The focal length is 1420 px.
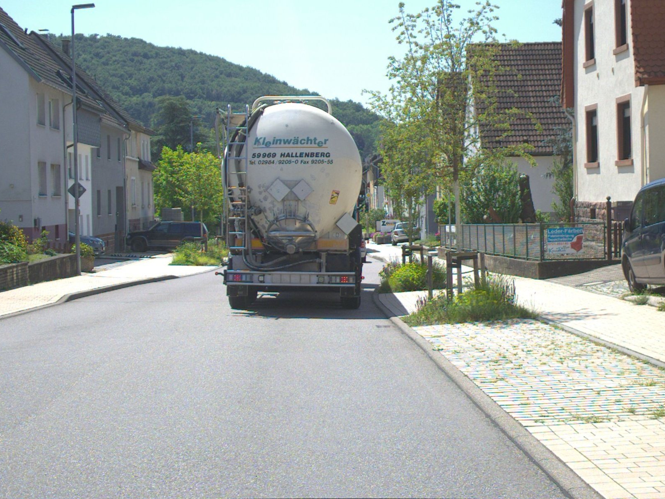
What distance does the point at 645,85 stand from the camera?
3452 cm

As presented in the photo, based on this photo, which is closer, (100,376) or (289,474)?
(289,474)

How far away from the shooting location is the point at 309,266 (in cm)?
2493

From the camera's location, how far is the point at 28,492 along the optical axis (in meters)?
8.00

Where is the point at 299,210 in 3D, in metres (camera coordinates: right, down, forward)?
(-0.56, -0.67, 24.51)

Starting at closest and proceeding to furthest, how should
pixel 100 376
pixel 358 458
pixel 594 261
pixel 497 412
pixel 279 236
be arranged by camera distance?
pixel 358 458 < pixel 497 412 < pixel 100 376 < pixel 279 236 < pixel 594 261

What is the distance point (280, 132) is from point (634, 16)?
14611 millimetres

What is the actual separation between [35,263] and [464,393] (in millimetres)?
23779

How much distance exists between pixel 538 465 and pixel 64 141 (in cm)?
5042

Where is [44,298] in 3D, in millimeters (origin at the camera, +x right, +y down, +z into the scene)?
(-5993, 1013, 29689)

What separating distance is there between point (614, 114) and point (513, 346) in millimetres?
22212

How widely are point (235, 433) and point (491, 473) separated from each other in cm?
233

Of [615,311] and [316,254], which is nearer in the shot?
[615,311]

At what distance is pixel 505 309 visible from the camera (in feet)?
70.6

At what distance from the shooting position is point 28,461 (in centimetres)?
903

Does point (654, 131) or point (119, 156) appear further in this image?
point (119, 156)

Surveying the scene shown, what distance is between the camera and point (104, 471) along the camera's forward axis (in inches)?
341

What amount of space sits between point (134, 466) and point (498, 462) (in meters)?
2.32

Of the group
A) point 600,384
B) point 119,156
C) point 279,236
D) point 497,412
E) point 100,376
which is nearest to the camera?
point 497,412

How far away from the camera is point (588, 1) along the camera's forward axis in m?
41.2

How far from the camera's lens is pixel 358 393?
12.9 meters

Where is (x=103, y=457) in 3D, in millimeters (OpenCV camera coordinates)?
(-1481, 1335, 9222)

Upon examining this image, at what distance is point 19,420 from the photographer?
11.0 m
